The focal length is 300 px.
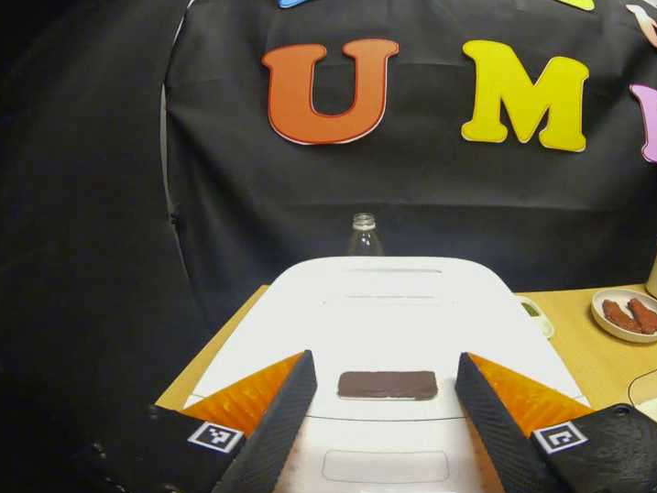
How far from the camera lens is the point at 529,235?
0.552 m

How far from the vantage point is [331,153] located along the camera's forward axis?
0.577 meters

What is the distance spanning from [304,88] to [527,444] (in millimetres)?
670

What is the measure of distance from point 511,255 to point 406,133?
394 mm

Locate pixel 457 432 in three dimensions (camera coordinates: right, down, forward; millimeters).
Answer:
(56, 105, 106)

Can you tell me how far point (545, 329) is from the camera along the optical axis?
348 mm

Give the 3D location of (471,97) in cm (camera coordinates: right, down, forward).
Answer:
(27.2, -35.3, 47.5)

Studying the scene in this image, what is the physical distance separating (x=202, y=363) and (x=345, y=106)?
581mm

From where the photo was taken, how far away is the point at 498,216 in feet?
1.821

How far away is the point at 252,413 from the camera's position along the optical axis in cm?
9.6

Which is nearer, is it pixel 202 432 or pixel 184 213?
pixel 202 432

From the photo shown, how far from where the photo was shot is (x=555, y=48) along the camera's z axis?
0.358 meters

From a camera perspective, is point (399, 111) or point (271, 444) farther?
point (399, 111)

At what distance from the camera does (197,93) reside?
1.838ft

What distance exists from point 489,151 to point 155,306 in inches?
34.32

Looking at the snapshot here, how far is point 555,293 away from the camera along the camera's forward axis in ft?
1.528

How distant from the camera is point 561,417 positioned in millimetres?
62

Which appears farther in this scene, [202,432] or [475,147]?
[475,147]

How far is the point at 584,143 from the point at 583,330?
0.484 metres

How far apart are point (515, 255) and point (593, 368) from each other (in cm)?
38.4

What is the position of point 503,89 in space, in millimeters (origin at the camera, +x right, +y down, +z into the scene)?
(339, -381, 446)
